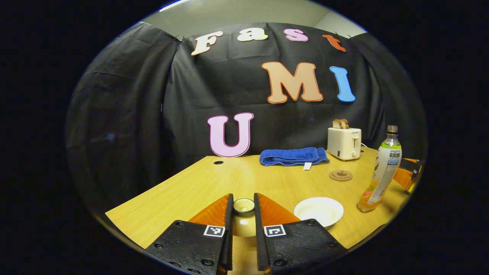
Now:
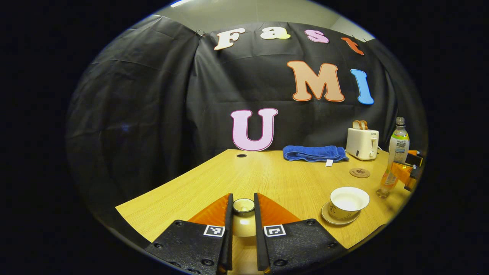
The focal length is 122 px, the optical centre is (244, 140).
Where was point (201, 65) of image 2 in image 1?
[178, 71]
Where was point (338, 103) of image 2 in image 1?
[316, 102]
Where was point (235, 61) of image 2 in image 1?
[211, 66]
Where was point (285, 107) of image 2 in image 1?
[261, 111]
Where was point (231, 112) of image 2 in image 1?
[207, 119]
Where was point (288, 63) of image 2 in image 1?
[262, 65]
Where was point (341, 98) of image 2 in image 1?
[319, 98]
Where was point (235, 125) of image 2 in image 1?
[212, 132]
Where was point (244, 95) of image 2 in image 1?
[220, 101]
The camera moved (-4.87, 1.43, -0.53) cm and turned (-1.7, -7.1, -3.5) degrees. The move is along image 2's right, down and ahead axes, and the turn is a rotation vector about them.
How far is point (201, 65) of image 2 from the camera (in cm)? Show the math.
Same point in image 1: (178, 71)
Lens distortion: too large to triangulate
Estimated depth ≈ 72.6 cm
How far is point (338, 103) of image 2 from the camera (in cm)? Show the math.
Same point in image 1: (316, 102)
Lens distortion: too large to triangulate
Estimated depth ≈ 54.8 cm
